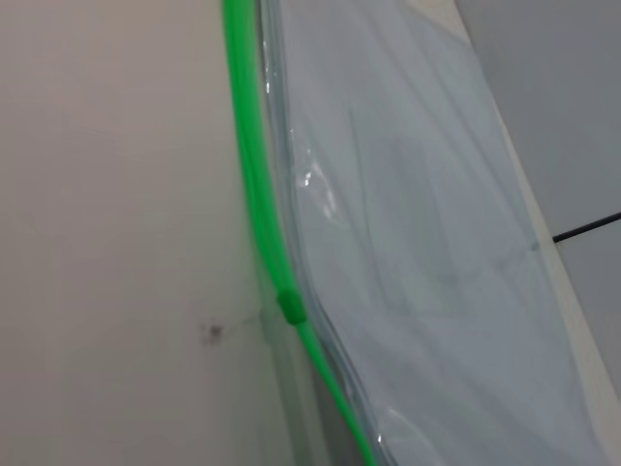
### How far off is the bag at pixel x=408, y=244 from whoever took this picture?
About 0.260 m

